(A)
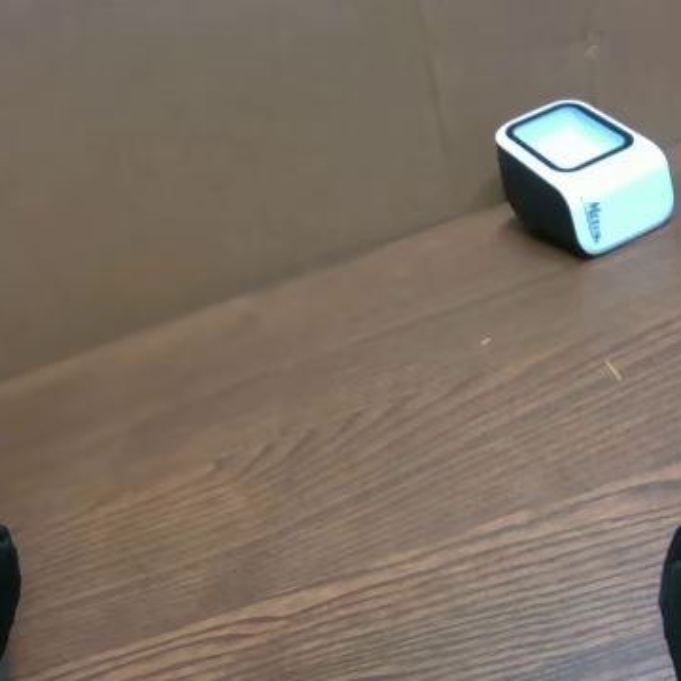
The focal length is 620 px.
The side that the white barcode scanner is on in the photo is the right.
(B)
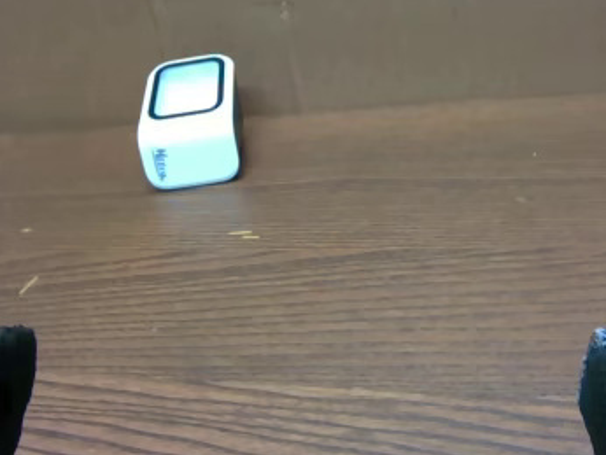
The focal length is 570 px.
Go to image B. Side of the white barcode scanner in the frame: left.
